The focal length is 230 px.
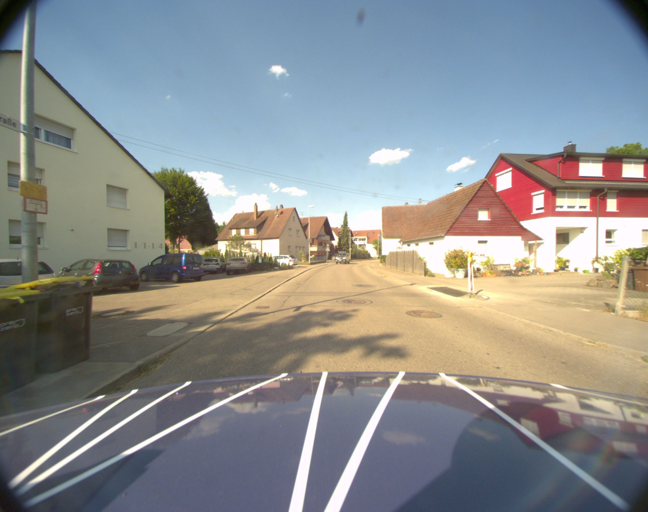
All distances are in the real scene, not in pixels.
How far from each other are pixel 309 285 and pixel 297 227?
28435 millimetres

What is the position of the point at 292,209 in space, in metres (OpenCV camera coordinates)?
(-5.63, -8.43, 39.02)

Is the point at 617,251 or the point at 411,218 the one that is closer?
the point at 617,251

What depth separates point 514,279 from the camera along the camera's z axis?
15884mm

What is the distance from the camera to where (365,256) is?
73.8 m

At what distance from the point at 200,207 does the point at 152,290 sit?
3579 centimetres

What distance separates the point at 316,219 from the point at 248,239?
23763 mm

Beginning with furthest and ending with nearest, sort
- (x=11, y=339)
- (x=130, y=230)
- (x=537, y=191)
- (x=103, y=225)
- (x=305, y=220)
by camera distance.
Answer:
1. (x=305, y=220)
2. (x=537, y=191)
3. (x=130, y=230)
4. (x=103, y=225)
5. (x=11, y=339)

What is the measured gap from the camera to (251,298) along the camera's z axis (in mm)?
8786

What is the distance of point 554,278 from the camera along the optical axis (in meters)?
16.3

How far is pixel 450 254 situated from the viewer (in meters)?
16.1

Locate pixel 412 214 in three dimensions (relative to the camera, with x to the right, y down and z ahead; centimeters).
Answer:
(1474, -731, 3825)

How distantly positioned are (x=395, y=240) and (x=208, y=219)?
40.3 meters

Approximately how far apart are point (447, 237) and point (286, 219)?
86.5 feet

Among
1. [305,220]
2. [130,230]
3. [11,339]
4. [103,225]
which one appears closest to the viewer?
[11,339]

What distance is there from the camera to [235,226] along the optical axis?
3993 cm

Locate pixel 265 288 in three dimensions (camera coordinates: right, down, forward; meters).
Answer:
(-2.84, 1.44, 10.85)

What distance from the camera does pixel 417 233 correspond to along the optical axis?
21317 mm

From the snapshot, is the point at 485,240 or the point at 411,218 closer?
the point at 485,240

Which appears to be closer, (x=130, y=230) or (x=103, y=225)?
(x=103, y=225)

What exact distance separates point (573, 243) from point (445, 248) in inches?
437

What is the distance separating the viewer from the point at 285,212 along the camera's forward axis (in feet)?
128

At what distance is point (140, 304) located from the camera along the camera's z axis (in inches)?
305
